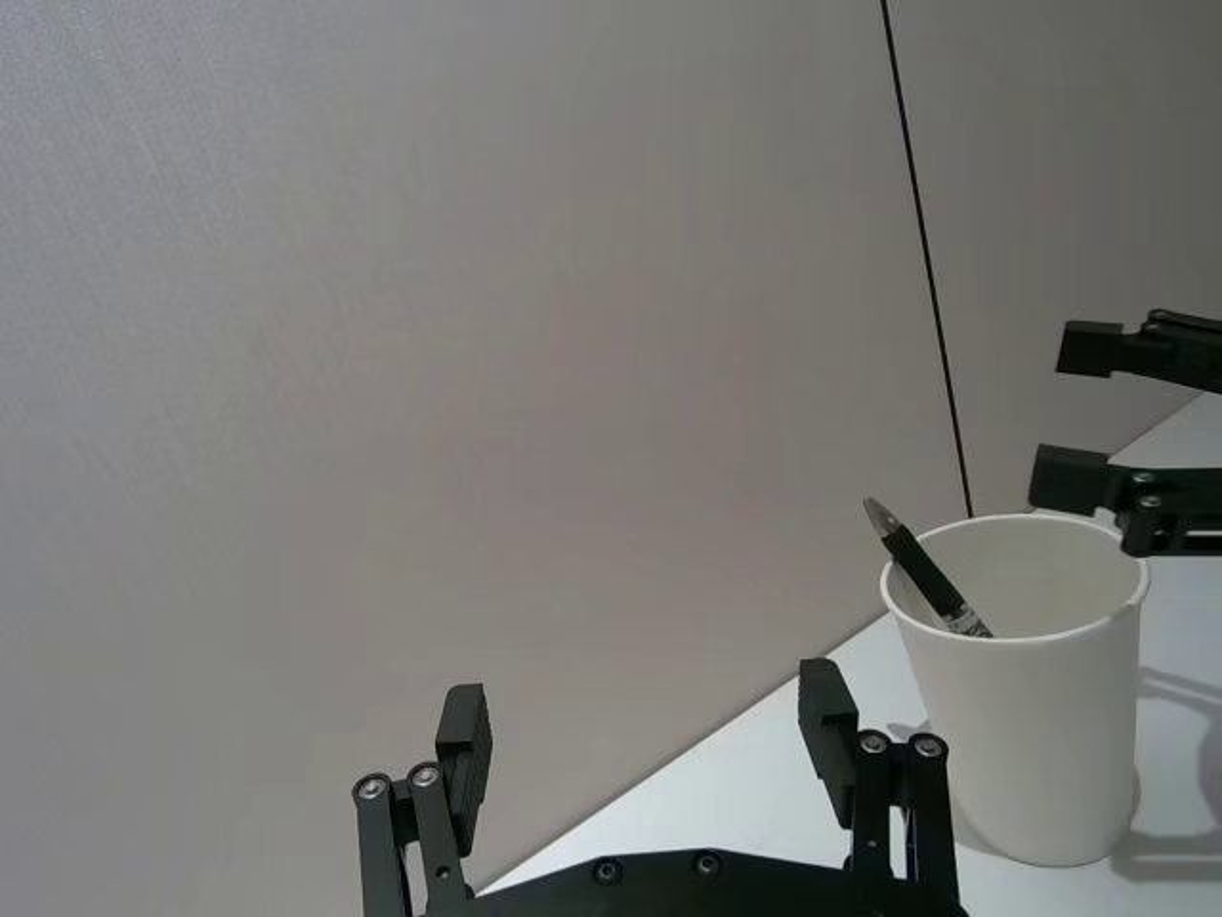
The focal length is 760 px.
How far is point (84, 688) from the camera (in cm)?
27.0
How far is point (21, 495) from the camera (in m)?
0.255
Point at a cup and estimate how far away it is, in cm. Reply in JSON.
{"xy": [1024, 700], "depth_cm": 25.2}
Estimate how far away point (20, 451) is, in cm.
25.4
